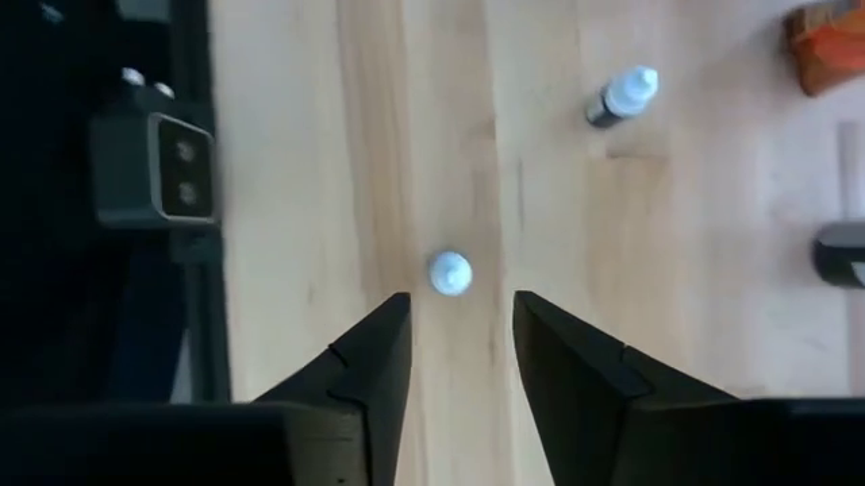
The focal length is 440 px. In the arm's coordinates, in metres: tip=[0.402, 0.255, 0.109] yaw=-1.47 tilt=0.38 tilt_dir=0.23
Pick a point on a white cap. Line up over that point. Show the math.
White cap: at (448, 274)
Where the gripper would land: (463, 284)
Error right in the image ≈ -0.007 m
Error up in the image ≈ 0.004 m
Image right, in the arm's axes = (cos(yaw), sin(yaw)) = (cos(-1.47), sin(-1.47)) = (0.101, -0.995)
Image up, in the arm's axes = (-sin(yaw), cos(yaw)) = (0.995, 0.101)
Move = error right × image right + error up × image up = -0.007 × (0.101, -0.995) + 0.004 × (0.995, 0.101) = (0.003, 0.007) m
New position = tip + move = (0.402, 0.255) + (0.003, 0.007) = (0.405, 0.262) m
Distance to move = √(0.003² + 0.007²) = 0.008 m
Lined up before moving (within 0.02 m)? 0.008 < 0.02, so yes
